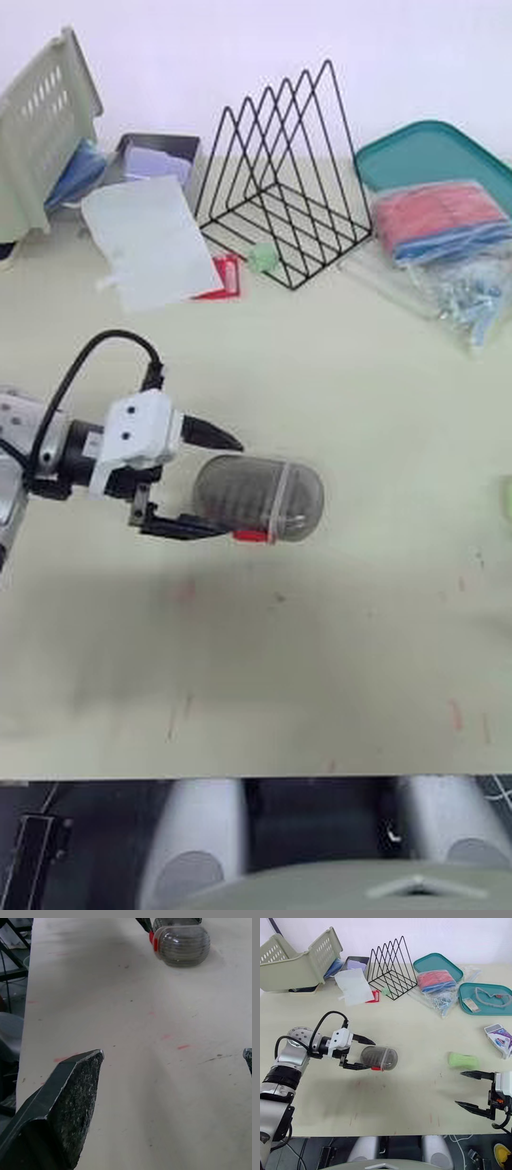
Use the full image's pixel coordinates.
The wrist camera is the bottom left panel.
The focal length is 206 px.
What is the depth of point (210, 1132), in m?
0.13
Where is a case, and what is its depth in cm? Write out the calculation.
Location: (183, 938)
Endpoints: (151, 942), (210, 942)
Size in the image = 210 - 151 = 59 px
Physical size: about 7.8 cm
Distance = focal length * physical size / size in the image = 206 * 7.8 / 59 = 27.2 cm
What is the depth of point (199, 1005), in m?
0.22
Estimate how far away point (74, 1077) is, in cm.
7.0
